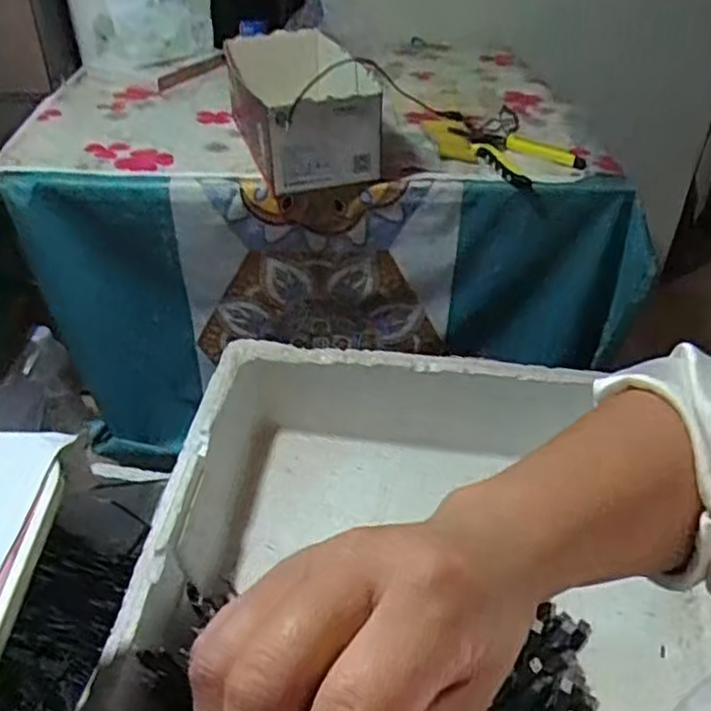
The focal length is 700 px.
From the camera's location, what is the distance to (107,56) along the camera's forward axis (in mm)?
968

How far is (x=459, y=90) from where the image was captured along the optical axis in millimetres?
980

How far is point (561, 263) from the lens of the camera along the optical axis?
32.75 inches

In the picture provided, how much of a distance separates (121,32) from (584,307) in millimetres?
705

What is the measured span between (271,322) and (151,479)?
231mm

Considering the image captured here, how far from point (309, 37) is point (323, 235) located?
25.3cm

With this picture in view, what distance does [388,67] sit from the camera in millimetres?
1030

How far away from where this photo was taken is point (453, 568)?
18.8 centimetres

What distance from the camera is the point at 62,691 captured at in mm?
796

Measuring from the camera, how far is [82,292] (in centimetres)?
81.6

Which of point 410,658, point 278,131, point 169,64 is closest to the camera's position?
point 410,658

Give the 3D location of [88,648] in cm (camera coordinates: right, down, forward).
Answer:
(-31.2, 34.3, 82.2)

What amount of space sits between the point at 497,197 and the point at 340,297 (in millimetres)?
216

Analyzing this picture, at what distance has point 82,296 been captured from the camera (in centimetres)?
81.8

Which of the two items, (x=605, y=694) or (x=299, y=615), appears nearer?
(x=299, y=615)

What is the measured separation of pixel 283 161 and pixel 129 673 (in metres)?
0.488

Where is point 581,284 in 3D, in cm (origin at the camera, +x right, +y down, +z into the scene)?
(27.4, -8.6, 85.0)

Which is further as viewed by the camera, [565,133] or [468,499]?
[565,133]

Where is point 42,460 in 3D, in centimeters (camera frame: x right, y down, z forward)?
(-20.0, 6.7, 44.9)

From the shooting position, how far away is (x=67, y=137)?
811 mm

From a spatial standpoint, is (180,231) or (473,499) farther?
(180,231)

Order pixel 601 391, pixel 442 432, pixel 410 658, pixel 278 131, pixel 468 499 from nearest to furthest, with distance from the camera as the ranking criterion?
pixel 410 658 < pixel 468 499 < pixel 601 391 < pixel 278 131 < pixel 442 432

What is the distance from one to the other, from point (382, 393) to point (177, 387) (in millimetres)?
277
